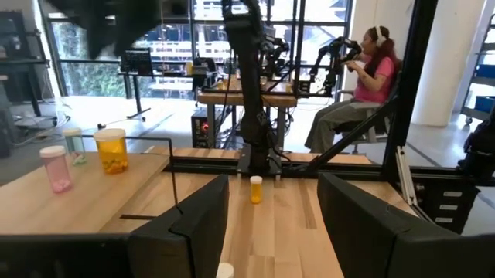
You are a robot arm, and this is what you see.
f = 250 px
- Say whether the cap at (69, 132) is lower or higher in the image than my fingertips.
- In the image, the cap at (69, 132) appears higher than the fingertips.
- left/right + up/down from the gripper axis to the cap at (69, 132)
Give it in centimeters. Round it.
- Aligning the claw with the cap at (69, 132) in the gripper's frame takes 31 cm to the left and 7 cm down.
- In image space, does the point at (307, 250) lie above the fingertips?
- No.
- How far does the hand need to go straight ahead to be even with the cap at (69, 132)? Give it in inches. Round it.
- Around 11 in forward.
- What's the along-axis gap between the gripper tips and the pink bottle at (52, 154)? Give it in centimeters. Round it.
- About 20 cm along the axis.
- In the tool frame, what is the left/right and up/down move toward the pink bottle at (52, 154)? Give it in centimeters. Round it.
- Move 27 cm to the left and 7 cm down.
